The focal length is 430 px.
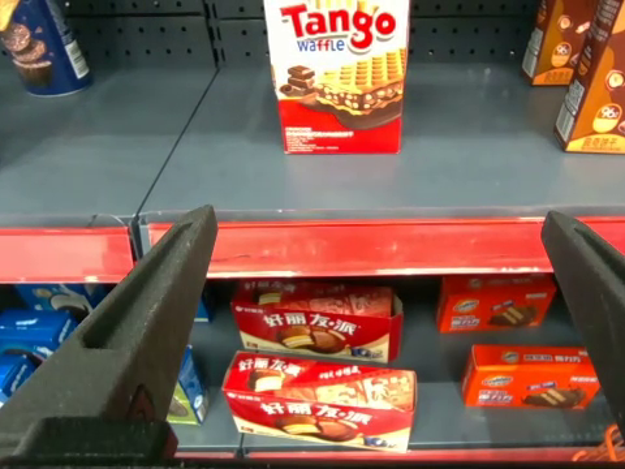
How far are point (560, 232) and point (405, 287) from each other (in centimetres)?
66.0

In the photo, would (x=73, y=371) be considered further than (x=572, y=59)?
No

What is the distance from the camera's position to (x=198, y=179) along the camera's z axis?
0.381 m

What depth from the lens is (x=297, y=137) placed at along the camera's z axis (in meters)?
0.385

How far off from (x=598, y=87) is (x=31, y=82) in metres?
0.548

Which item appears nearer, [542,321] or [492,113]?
[492,113]

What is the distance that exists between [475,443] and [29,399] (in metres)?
0.634

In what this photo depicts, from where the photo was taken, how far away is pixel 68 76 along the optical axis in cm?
48.6

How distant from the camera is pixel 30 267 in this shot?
14.25 inches

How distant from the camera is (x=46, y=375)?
2.87 inches

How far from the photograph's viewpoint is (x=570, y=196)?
0.312 m

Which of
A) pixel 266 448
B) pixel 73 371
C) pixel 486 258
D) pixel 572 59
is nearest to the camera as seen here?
pixel 73 371

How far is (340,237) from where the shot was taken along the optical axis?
326mm

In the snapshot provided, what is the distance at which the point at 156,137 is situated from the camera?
0.436 meters

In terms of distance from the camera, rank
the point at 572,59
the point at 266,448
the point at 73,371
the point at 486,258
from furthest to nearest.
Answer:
the point at 266,448 → the point at 572,59 → the point at 486,258 → the point at 73,371

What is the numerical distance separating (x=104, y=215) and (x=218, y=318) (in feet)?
1.391

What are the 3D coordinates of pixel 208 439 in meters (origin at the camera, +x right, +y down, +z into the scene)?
(-0.146, 0.292, 0.616)

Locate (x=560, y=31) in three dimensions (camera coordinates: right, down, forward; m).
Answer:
(0.262, -0.214, 0.420)

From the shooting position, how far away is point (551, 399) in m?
0.580

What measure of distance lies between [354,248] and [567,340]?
533mm

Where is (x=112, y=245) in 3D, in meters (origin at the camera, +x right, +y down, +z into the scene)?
(-0.159, 0.009, 0.354)

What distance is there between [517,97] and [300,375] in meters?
0.426

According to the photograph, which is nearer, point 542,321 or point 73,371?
point 73,371
